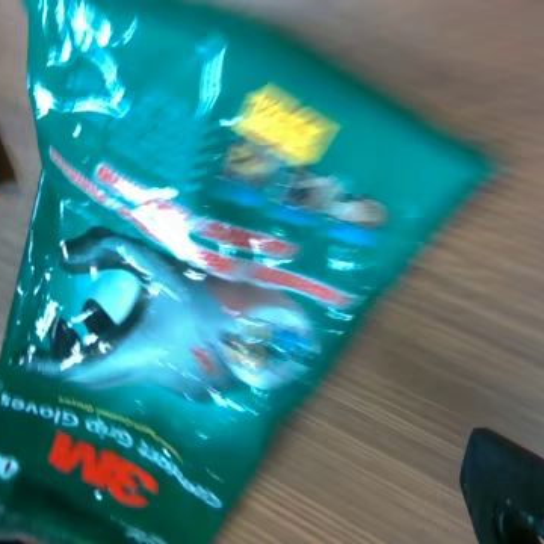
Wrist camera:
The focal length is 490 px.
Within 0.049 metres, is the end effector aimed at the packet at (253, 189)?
Yes
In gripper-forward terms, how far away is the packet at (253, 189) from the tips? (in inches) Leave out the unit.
2.6
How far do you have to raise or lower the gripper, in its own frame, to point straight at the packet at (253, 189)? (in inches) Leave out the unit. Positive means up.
1.3
